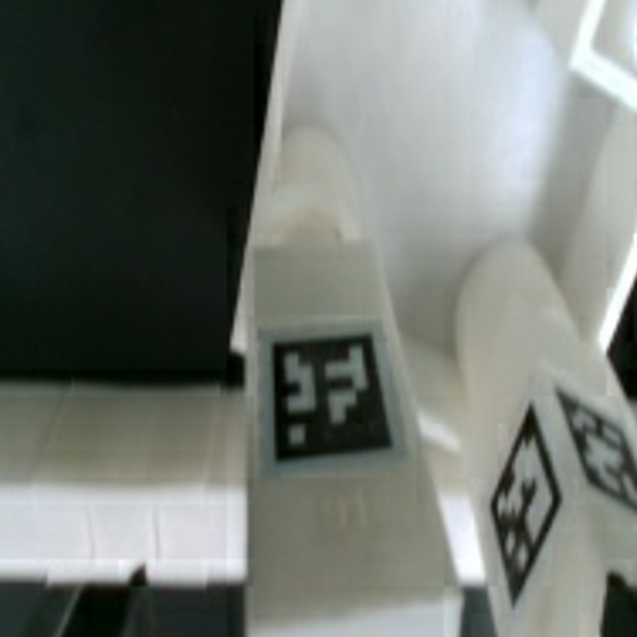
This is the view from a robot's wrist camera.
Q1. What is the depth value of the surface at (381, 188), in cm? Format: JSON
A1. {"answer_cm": 16.9}

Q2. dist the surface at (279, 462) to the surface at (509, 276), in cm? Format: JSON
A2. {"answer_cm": 10.1}

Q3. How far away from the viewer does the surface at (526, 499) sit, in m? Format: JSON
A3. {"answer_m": 0.126}

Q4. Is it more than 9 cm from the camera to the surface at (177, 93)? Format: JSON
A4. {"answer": true}

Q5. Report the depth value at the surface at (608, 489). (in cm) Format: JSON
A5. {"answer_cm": 11.7}

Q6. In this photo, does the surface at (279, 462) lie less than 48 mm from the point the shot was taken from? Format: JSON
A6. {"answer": false}

